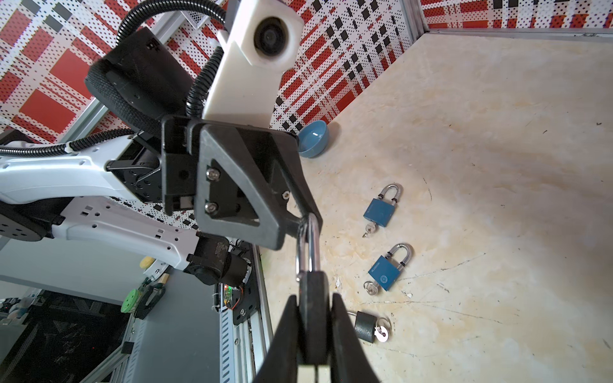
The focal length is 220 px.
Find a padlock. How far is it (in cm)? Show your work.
Location: (384, 272)
Edge pixels: (369, 293), (404, 244)
Size in pixels = √((404 - 369)² + (293 - 244)²) = 60 px
Actual size ≈ 9.2 cm
Depth = focal length · actual size / size in pixels = 220 · 9.2 / 60 = 33.7 cm
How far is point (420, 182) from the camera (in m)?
0.38
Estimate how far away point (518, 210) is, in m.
0.28
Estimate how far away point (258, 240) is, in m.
0.11
